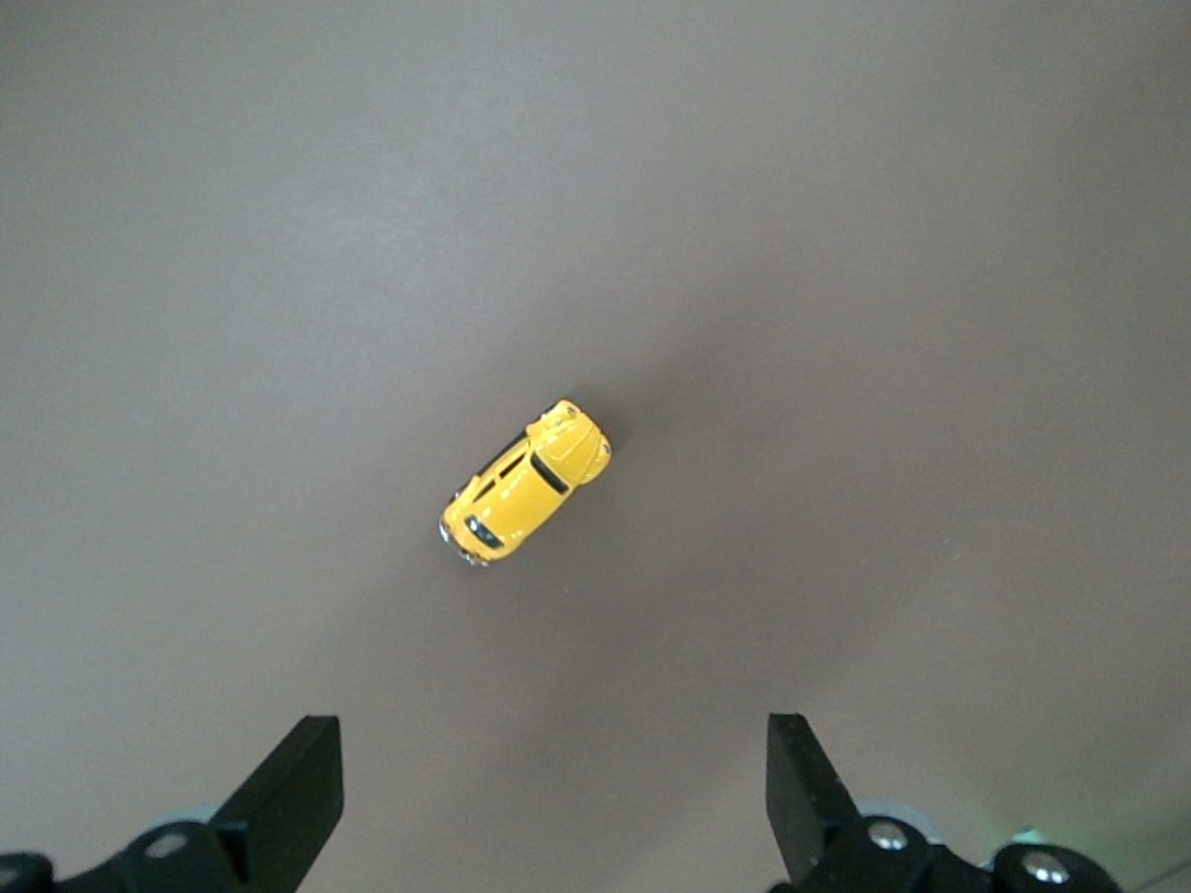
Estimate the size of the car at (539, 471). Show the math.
True span ~ 11.2 cm
Opposite edges: (456, 551), (592, 422)
Span in the image = sqrt((592 - 456)**2 + (551 - 422)**2) = 187 px
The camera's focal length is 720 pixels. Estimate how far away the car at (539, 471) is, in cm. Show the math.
Depth = focal length * true span / span in the image = 720 * 11.2 / 187 = 43.1 cm
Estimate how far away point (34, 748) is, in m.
0.423
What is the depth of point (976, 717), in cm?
52.7
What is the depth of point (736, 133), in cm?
41.1
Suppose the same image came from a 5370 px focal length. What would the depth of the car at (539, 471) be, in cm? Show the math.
Depth = focal length * true span / span in the image = 5370 * 11.2 / 187 = 321.6 cm
